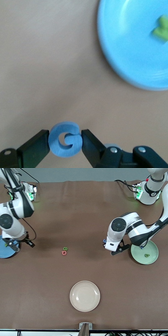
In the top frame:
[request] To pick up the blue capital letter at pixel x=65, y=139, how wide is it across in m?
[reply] about 0.030 metres
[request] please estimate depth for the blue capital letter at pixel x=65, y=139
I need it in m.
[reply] about 0.145 metres
